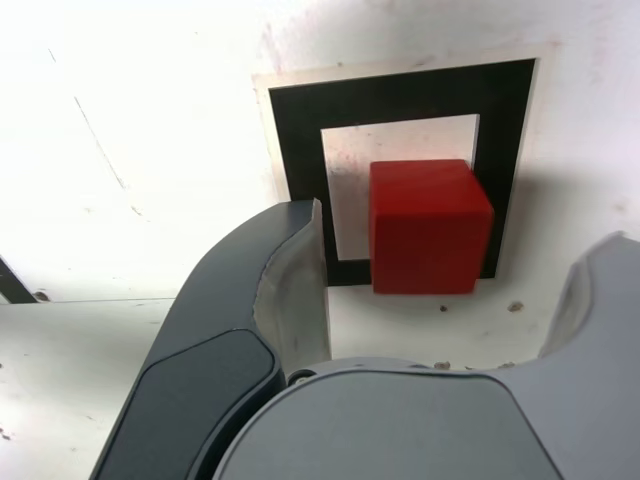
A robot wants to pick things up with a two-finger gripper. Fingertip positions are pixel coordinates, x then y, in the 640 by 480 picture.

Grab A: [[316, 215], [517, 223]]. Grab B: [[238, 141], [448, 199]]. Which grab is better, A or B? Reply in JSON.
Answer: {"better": "A", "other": "finger_hits_object"}

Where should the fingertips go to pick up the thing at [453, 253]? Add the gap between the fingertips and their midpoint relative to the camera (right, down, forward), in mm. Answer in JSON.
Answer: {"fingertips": [[315, 196], [510, 240]], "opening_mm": 89, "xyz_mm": [43, -9, 169]}

